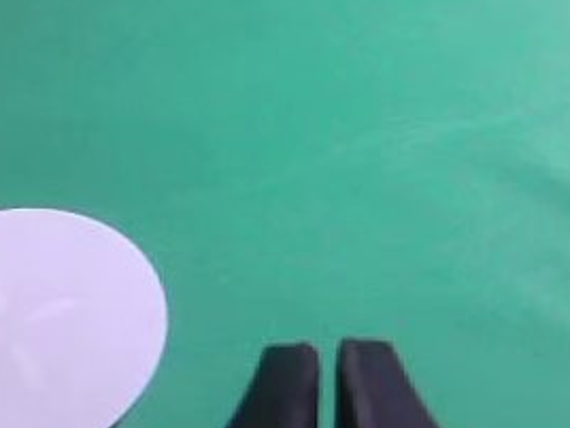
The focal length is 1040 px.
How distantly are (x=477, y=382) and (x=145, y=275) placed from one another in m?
0.14

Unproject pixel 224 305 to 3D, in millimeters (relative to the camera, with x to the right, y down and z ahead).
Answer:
(-24, 36, 415)

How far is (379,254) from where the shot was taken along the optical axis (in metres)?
0.42

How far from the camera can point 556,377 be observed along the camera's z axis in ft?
1.25

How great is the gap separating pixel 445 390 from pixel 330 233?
0.09m

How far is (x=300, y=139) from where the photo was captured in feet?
1.54

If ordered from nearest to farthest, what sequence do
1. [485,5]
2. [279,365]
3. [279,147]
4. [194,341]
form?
[279,365], [194,341], [279,147], [485,5]

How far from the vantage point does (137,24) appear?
0.53 metres

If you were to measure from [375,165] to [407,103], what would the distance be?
4.0 cm

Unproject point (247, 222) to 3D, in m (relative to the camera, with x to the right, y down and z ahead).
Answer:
(-0.016, 0.003, 0.442)

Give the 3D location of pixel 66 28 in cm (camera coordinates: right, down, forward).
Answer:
(-11.2, -9.5, 53.7)

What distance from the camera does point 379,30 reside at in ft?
1.68

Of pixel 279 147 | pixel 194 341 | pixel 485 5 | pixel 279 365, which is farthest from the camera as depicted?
pixel 485 5

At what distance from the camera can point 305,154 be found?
1.520 ft

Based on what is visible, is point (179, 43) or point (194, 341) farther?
point (179, 43)

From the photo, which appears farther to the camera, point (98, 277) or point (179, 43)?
point (179, 43)

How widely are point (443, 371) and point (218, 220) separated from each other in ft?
0.38

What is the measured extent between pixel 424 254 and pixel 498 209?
0.04 meters

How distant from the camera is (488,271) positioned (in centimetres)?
41.2

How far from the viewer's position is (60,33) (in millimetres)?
535

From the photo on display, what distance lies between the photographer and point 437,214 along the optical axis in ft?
1.42

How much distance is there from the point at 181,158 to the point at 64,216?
59 millimetres

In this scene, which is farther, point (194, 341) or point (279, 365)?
point (194, 341)
